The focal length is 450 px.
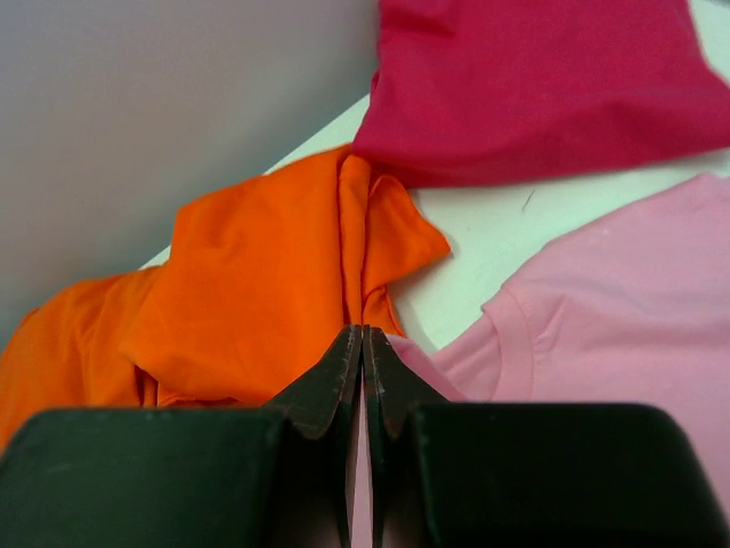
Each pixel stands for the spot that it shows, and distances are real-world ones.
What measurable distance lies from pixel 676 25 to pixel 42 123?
45.2cm

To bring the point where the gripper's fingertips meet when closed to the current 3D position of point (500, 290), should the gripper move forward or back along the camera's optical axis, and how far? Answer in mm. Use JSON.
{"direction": "forward", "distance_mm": 96}

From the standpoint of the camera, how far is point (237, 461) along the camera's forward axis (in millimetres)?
31

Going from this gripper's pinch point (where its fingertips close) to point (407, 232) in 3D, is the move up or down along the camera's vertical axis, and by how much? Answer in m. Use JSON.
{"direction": "up", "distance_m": 0.047}

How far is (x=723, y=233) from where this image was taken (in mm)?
230

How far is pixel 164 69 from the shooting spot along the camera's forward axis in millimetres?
351

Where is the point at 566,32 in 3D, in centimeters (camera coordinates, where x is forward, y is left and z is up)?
(30.8, -14.2, 16.6)

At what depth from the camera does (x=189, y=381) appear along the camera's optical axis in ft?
0.869

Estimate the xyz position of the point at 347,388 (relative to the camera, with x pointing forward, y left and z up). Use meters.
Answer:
(0.090, 0.003, -0.023)

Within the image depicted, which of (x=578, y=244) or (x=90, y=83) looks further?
(x=90, y=83)

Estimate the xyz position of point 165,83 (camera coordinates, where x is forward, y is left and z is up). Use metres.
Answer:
(0.358, 0.157, 0.151)

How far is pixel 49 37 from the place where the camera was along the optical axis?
1.001 ft

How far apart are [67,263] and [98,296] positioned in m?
0.102

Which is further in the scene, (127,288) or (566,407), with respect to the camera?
(127,288)

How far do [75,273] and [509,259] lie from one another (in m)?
0.405

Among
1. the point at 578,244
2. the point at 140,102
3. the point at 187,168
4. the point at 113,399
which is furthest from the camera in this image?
the point at 187,168

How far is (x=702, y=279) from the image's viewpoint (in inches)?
8.77

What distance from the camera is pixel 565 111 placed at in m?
0.257

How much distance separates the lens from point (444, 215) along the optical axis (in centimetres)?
31.2

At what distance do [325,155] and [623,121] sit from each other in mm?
183

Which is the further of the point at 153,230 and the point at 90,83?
the point at 153,230

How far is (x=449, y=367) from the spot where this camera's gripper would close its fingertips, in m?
0.110

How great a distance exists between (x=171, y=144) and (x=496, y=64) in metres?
0.277

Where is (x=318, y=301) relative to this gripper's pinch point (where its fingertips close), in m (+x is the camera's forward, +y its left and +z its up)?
(0.114, 0.025, 0.003)

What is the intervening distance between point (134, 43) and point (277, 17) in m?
0.112

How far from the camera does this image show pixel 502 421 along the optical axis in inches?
1.28

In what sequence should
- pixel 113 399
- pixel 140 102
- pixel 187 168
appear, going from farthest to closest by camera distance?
pixel 187 168
pixel 140 102
pixel 113 399
